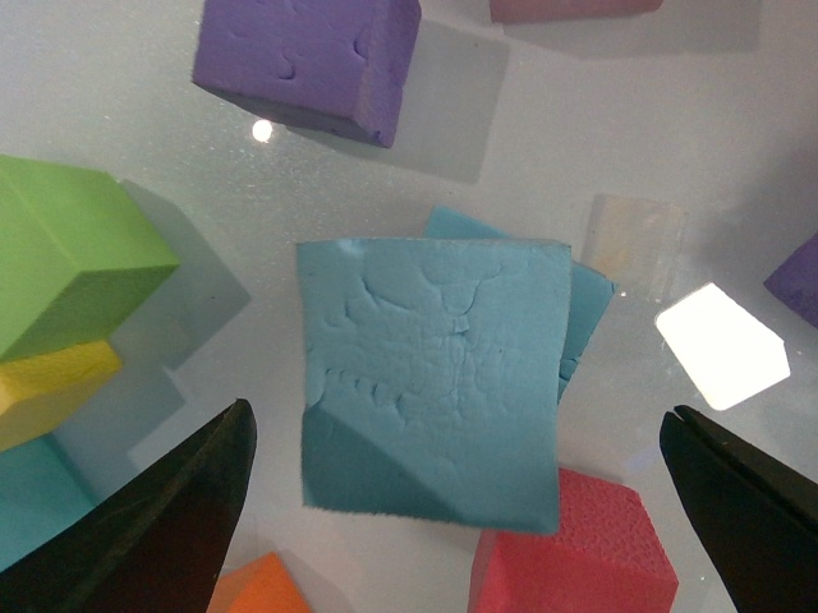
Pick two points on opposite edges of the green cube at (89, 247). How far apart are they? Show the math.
True size ≈ 7.8 cm
Endpoints: (89, 170), (89, 340)
Size in pixels = 340 − 170 = 170 px
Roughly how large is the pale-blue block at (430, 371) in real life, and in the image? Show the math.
True size ≈ 5.9 cm
Endpoints: (425, 517), (435, 240)
Size in pixels = √((435 − 425)² + (517 − 240)²) = 277 px
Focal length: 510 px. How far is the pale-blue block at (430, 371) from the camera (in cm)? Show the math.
Depth = focal length × true size ÷ size in pixels = 510 × 5.9 ÷ 277 = 10.9 cm
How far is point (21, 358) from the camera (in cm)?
21.1
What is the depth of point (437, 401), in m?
0.108
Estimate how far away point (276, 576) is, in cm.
24.6
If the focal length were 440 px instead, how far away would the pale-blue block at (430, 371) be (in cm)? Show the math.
Depth = focal length × true size ÷ size in pixels = 440 × 5.9 ÷ 277 = 9.4 cm
